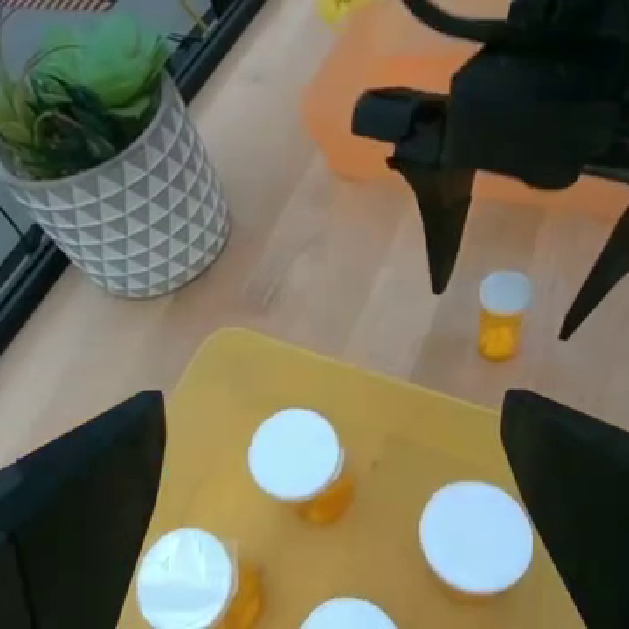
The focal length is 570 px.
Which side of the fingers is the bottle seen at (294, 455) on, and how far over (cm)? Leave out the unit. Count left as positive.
0.6
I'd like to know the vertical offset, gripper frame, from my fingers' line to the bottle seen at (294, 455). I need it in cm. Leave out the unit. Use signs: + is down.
9.6
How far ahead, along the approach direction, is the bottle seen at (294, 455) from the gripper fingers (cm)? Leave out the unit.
13.3
